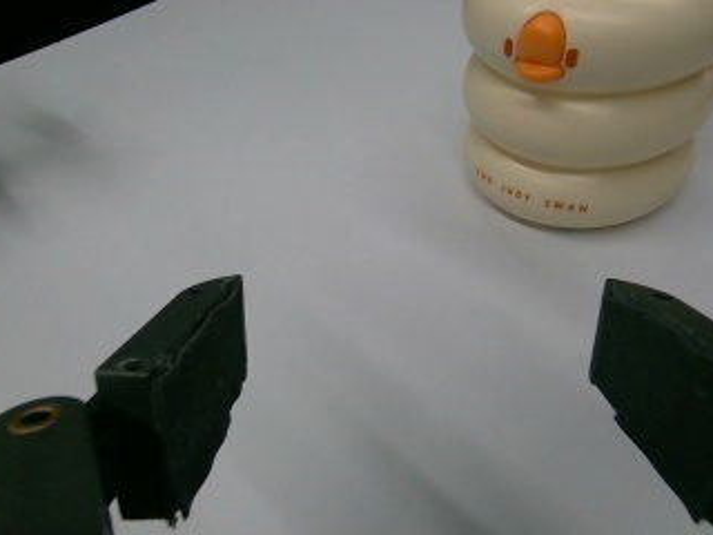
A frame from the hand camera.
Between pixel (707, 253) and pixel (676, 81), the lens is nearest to pixel (676, 81).
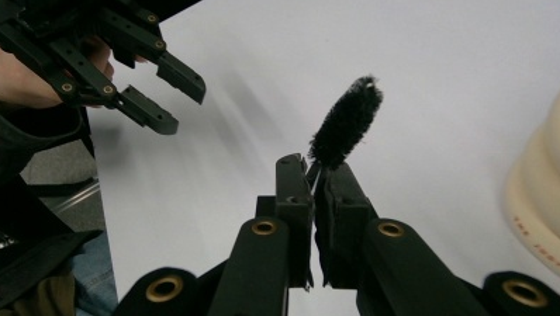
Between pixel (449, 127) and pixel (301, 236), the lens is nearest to pixel (301, 236).
